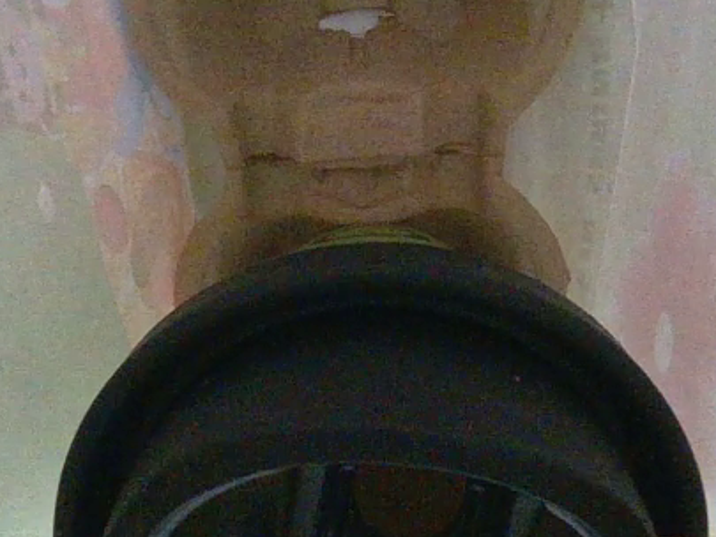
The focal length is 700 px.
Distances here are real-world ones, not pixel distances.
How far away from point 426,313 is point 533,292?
0.044 feet

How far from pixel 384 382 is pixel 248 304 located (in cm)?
2.1

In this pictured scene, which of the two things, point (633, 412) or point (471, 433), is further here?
point (633, 412)

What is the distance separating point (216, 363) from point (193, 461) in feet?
0.064

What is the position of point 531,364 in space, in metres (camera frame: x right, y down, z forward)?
(0.022, 0.012, 0.086)

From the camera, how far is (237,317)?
8.6 cm

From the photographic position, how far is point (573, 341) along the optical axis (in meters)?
0.086

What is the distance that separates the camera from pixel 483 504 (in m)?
0.076

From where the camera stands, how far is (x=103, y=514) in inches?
3.71

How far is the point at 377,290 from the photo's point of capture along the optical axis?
84mm

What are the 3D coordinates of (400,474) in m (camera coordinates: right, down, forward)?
(0.005, 0.023, 0.077)

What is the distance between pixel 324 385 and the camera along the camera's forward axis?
0.075 meters

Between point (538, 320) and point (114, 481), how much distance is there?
60 millimetres

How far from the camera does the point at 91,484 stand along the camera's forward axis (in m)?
0.092

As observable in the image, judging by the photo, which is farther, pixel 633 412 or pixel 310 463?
pixel 633 412

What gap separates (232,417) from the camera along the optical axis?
7.4cm

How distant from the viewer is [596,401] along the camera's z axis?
0.090 meters

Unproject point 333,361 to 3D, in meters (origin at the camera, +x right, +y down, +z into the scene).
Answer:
(-0.003, 0.011, 0.079)

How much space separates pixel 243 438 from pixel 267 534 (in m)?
0.015

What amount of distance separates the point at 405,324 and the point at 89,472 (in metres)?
0.047
